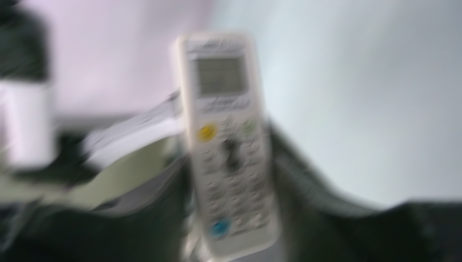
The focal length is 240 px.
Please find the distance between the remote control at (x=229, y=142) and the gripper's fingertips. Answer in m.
about 0.021 meters

